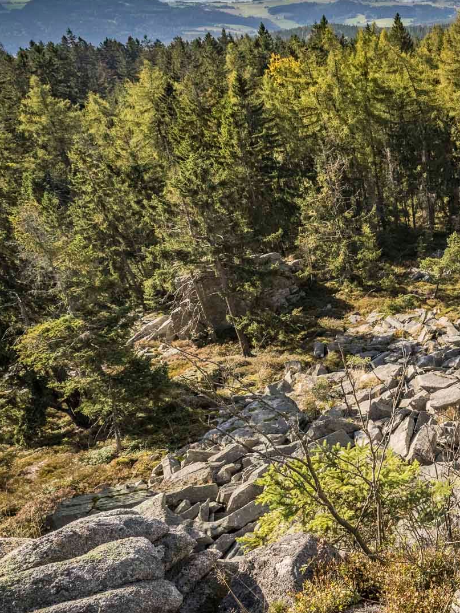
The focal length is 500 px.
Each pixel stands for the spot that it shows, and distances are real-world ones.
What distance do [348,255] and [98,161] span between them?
1955cm

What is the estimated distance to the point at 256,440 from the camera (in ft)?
47.2

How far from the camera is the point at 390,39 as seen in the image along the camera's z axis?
2030 inches

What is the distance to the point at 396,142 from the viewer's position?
4433 cm

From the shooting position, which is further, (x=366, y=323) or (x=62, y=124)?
(x=62, y=124)

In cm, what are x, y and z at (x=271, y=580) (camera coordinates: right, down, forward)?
(52, 350, 620)

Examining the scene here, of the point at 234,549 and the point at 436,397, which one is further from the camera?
the point at 436,397

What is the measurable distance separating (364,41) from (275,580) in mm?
46297

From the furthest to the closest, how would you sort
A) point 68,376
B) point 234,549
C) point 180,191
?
point 180,191 → point 68,376 → point 234,549

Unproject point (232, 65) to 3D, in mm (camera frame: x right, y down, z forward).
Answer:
(120, -27801, 59511)

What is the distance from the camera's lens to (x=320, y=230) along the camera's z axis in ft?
110

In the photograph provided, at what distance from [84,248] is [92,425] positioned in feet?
49.0

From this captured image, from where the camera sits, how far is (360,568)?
19.7ft

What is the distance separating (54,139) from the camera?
166 ft

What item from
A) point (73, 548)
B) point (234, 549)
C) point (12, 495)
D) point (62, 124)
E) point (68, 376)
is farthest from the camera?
point (62, 124)

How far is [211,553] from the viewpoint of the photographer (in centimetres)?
694

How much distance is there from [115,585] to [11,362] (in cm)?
1619

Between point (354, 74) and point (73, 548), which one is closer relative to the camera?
point (73, 548)

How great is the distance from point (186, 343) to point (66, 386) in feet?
52.5

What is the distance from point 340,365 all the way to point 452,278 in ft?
44.8

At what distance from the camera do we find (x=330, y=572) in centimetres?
606

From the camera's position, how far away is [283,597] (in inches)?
232

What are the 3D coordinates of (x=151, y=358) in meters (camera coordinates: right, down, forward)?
(-2.92, 1.95, 18.08)
